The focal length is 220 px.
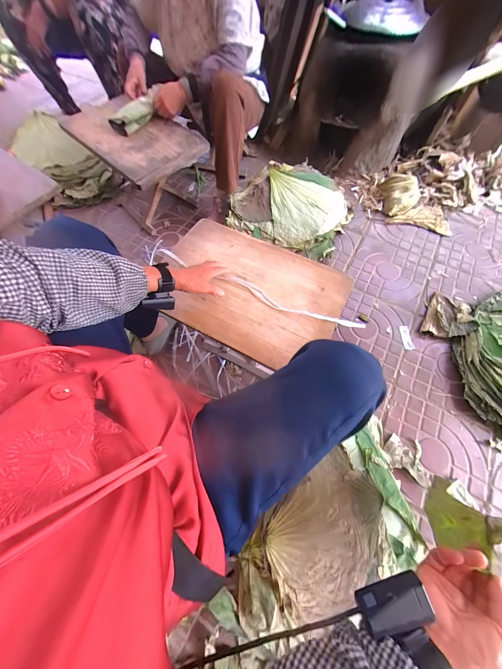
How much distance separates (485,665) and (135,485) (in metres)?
0.37

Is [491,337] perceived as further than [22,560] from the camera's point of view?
Yes

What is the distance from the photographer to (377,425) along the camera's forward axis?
67.4 cm

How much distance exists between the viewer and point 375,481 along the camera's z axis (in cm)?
59.3

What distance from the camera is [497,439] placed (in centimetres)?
66.4

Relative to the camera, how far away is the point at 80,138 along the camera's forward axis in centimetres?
74.9

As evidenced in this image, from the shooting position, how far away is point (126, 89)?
772 mm

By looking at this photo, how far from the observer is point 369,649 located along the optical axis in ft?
0.71

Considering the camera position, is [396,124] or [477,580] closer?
[477,580]

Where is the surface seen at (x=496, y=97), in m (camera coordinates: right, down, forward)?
(1.072, -1.035, 0.966)

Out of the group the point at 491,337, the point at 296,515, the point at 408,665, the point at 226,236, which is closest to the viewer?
the point at 408,665

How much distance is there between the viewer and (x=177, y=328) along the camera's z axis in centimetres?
83.6

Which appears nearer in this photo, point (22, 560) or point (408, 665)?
point (22, 560)

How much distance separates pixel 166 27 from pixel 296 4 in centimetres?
73.4

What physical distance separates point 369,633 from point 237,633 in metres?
0.48

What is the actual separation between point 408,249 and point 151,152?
1.08 metres

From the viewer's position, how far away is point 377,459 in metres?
0.61

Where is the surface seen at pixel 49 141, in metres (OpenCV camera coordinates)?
(-0.890, -0.854, 0.980)

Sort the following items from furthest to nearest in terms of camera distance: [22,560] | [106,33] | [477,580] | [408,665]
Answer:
[106,33] > [477,580] > [408,665] > [22,560]

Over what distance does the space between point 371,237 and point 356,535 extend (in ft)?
3.56

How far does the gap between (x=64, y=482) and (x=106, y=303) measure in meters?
0.29

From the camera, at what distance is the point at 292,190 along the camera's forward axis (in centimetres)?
92.1

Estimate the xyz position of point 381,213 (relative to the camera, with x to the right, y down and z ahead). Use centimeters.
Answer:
(61.8, -57.1, 104.6)
